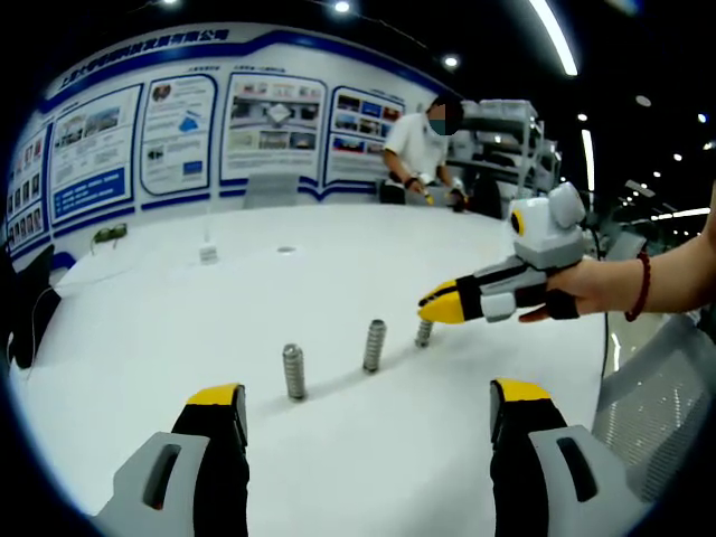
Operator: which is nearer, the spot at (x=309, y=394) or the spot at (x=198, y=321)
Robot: the spot at (x=309, y=394)
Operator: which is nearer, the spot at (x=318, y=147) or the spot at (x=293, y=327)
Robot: the spot at (x=293, y=327)
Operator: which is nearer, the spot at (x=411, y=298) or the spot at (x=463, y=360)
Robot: the spot at (x=463, y=360)
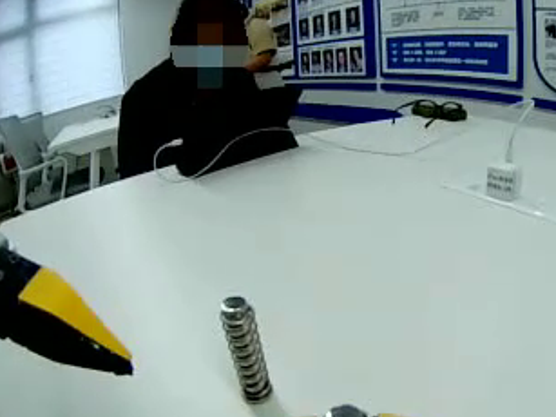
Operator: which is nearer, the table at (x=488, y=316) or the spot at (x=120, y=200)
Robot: the table at (x=488, y=316)
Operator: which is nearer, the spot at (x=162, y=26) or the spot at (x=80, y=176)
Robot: the spot at (x=80, y=176)
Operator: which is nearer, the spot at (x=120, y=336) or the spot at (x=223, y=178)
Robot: the spot at (x=120, y=336)
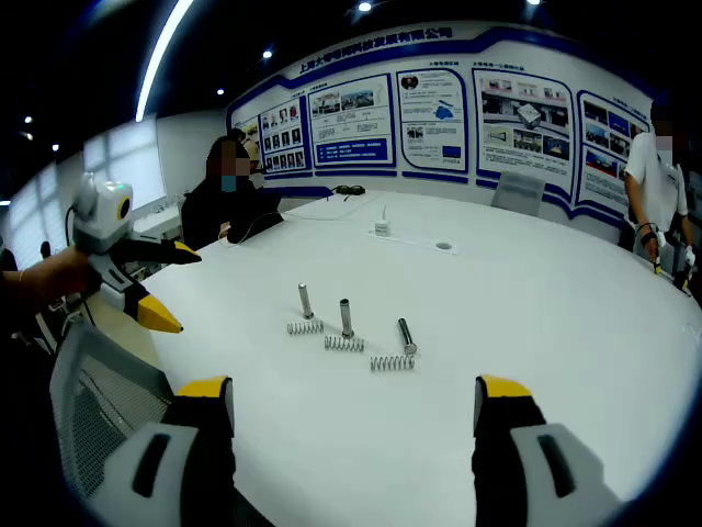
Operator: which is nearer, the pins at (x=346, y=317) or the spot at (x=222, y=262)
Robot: the pins at (x=346, y=317)
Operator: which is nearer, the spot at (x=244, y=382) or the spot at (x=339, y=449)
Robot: the spot at (x=339, y=449)
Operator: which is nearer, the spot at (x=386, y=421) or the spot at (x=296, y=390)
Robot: the spot at (x=386, y=421)
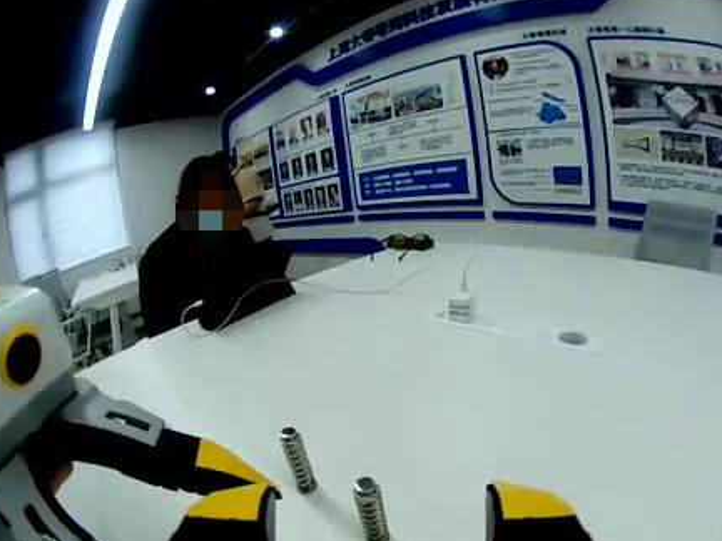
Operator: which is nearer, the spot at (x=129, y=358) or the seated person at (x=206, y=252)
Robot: the spot at (x=129, y=358)
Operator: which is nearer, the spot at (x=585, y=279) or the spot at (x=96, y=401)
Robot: the spot at (x=96, y=401)
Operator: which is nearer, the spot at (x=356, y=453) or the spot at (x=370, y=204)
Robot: the spot at (x=356, y=453)
